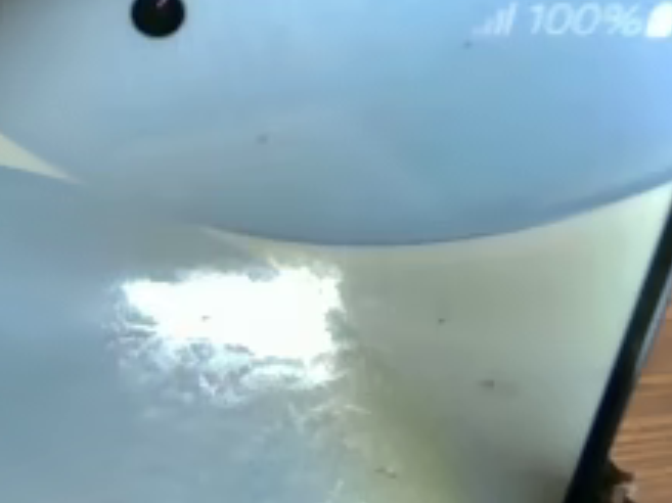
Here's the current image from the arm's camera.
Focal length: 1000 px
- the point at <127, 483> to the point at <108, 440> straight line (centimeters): 0.5
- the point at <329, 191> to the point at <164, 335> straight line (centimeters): 1.7
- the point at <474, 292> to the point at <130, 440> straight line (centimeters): 2.9
